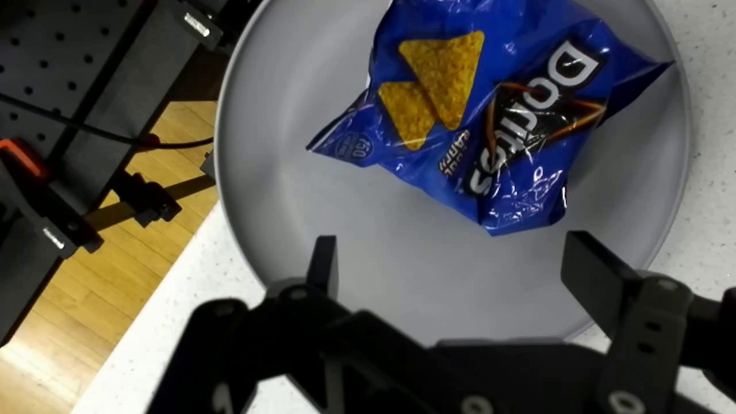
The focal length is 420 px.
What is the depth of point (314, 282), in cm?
12.4
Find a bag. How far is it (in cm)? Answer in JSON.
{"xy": [506, 64], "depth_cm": 19.8}
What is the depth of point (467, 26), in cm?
20.4
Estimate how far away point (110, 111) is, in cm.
34.2
